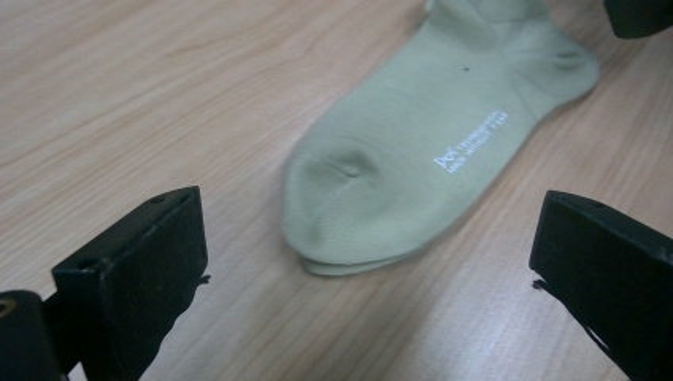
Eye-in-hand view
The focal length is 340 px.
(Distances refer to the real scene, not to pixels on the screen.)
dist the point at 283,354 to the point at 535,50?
0.205 m

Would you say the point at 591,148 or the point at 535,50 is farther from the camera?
the point at 535,50

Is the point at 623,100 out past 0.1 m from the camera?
yes

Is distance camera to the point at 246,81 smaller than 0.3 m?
yes

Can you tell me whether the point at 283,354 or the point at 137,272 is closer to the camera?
the point at 137,272

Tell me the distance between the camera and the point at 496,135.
0.166 m

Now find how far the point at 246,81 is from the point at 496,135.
0.125 m

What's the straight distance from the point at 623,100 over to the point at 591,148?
0.043 m

